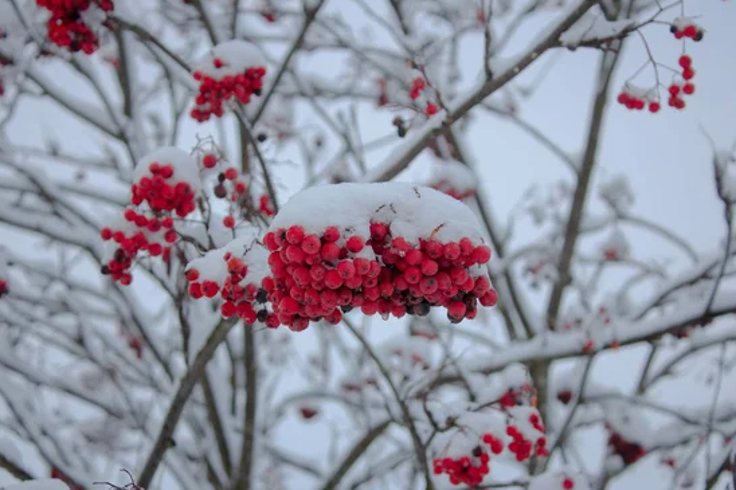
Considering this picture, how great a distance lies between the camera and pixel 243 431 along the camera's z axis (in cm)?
490

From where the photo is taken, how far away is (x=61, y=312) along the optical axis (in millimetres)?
5119

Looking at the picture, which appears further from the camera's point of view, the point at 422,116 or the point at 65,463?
the point at 65,463

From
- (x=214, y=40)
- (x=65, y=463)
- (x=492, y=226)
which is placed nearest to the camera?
(x=65, y=463)

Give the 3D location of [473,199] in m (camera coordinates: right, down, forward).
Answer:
(1.09, -0.47, 5.61)

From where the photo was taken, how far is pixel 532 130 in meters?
5.22

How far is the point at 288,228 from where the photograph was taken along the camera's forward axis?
1.52 meters

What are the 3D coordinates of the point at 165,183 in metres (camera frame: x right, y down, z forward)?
(-0.90, -0.27, 2.39)

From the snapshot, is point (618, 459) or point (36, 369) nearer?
point (36, 369)

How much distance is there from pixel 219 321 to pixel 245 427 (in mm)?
2706

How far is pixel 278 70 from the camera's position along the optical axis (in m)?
3.50

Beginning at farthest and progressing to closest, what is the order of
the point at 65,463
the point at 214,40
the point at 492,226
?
the point at 492,226
the point at 214,40
the point at 65,463

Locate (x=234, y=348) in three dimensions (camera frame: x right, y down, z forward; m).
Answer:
(-1.55, 1.20, 6.24)

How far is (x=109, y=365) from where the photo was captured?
473cm

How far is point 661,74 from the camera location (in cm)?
289

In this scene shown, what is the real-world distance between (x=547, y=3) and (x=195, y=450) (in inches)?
238

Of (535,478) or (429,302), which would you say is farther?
(535,478)

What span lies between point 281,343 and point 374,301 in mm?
6017

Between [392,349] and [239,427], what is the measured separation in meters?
1.67

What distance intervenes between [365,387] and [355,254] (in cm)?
480

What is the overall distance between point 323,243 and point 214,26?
369cm

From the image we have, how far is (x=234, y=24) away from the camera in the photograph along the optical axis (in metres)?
4.43

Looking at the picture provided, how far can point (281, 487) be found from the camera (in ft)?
29.1
